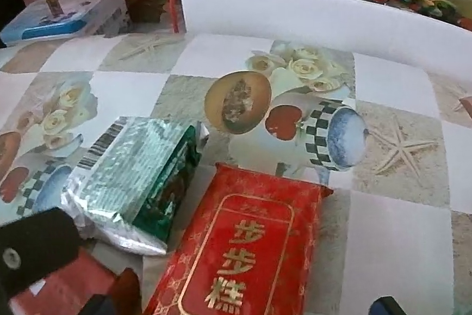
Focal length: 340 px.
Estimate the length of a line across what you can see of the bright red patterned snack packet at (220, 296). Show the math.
Actual size ≈ 5.5 cm
Edge pixels: (159, 283), (302, 314)
Apparent size = sqrt((302 - 159)^2 + (314 - 283)^2) = 146 px
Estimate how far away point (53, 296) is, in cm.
12.2
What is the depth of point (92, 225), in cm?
14.8
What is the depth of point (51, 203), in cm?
17.2
